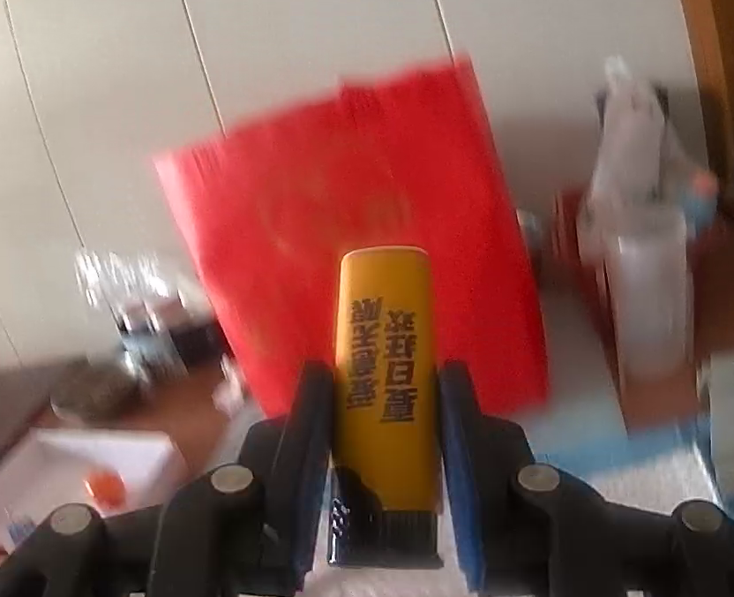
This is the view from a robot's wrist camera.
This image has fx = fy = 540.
front-most of the spot at (632, 387), the spot at (358, 4): spot at (632, 387)
depth order the spot at (645, 468) vs the spot at (212, 126) - farther: spot at (212, 126)
true distance the spot at (645, 468) to the spot at (316, 111) (cm): 35.0
sensor-to-spot at (316, 111) distance (cm): 35.2
depth of the spot at (188, 348) (cm): 71.0
the spot at (188, 351) observed depth (cm): 71.2
